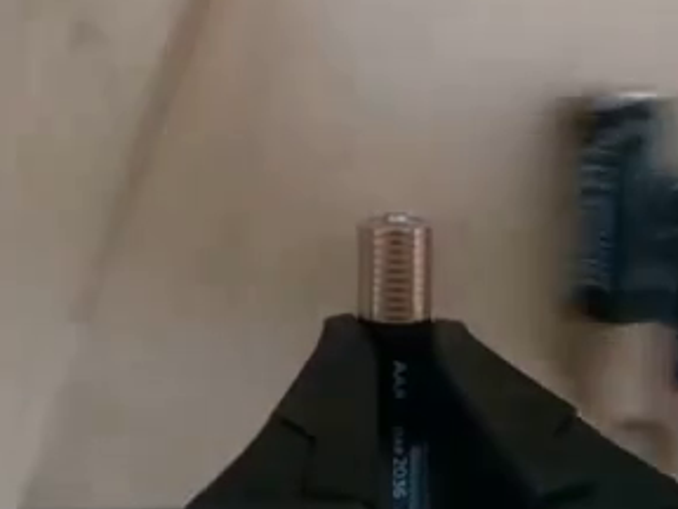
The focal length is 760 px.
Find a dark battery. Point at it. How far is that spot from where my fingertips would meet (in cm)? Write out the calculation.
Where the fingertips would meet: pixel (396, 354), depth: about 10.9 cm
Dark battery: pixel (625, 276), depth: about 11.0 cm
Ahead = object depth - fingertip depth = 11.0 - 10.9 = 0.1 cm
Right of the fingertips: about 3.3 cm
Down from the fingertips: about -1.1 cm
Distance = sqrt(ahead^2 + right^2 + down^2) = sqrt(0.1^2 + 3.3^2 + (-1.1)^2) = 3.5 cm
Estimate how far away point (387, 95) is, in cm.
11.2
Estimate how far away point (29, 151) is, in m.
0.110
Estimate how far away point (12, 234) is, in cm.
11.2
